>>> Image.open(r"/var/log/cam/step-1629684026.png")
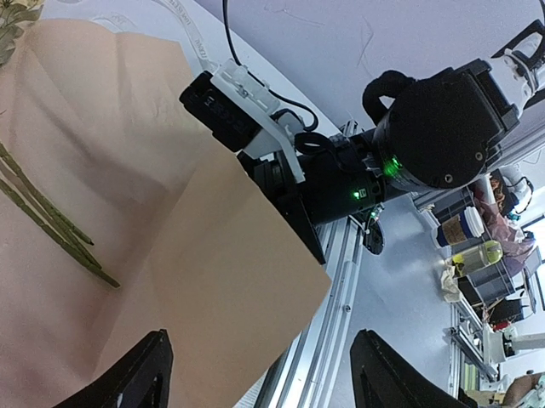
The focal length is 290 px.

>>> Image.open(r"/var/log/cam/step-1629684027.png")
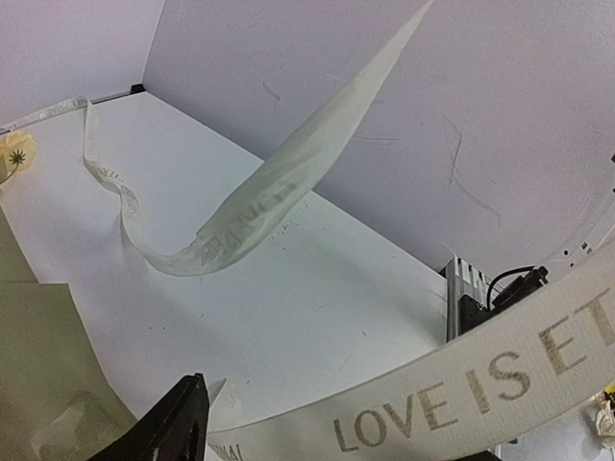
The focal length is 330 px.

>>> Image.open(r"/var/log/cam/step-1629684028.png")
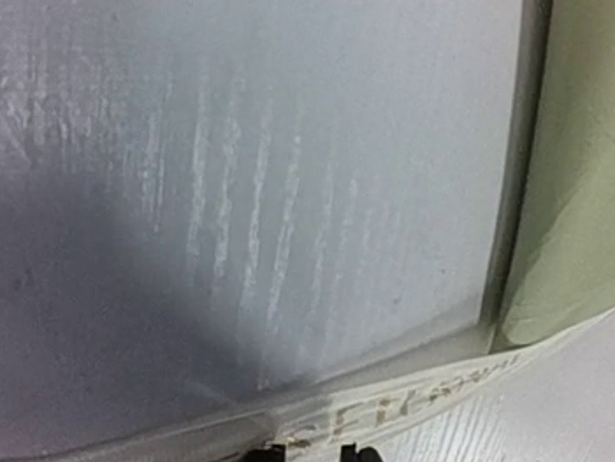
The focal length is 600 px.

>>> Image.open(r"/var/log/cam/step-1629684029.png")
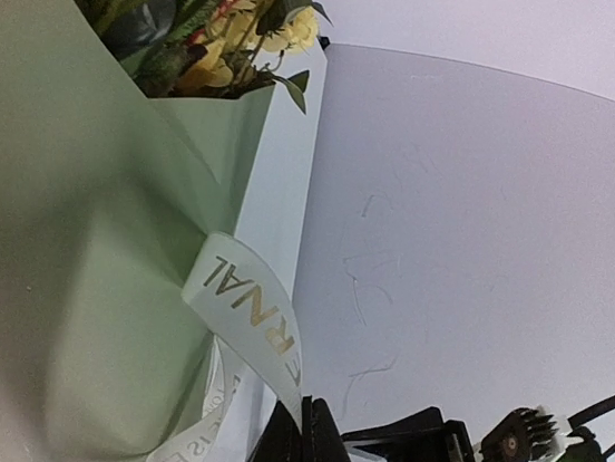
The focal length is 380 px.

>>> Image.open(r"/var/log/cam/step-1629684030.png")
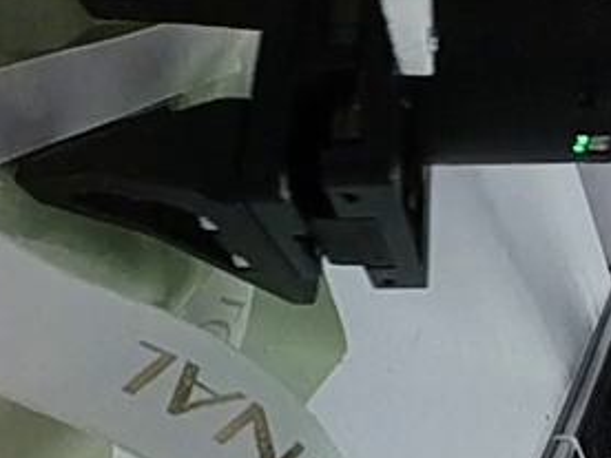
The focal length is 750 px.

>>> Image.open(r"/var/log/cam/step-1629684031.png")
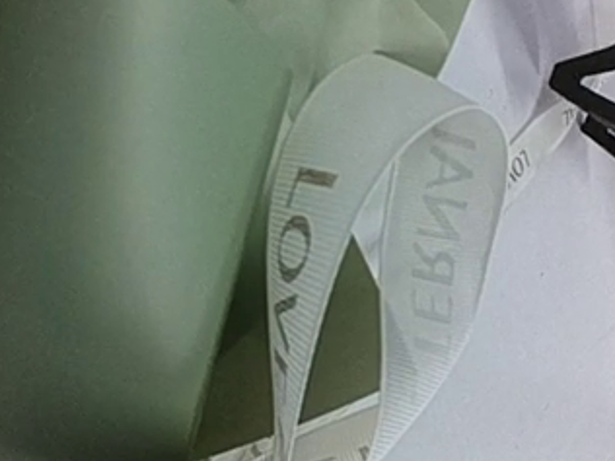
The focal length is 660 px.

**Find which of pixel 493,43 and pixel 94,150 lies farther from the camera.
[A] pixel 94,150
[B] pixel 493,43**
[B] pixel 493,43

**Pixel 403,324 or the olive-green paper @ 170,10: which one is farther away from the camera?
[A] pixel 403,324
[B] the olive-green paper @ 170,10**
[A] pixel 403,324

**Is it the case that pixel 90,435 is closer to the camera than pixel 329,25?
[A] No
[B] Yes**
[B] Yes

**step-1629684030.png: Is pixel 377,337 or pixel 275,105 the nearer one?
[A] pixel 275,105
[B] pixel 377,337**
[A] pixel 275,105

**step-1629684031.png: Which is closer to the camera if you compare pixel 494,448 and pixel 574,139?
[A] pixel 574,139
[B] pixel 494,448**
[B] pixel 494,448

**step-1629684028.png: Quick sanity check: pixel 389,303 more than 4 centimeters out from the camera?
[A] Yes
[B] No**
[A] Yes

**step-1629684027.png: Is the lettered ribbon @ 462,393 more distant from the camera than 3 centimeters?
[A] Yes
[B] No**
[A] Yes

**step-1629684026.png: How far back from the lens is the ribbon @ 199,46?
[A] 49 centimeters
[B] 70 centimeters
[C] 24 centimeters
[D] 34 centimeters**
[A] 49 centimeters

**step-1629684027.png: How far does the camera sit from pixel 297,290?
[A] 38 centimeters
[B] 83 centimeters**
[A] 38 centimeters

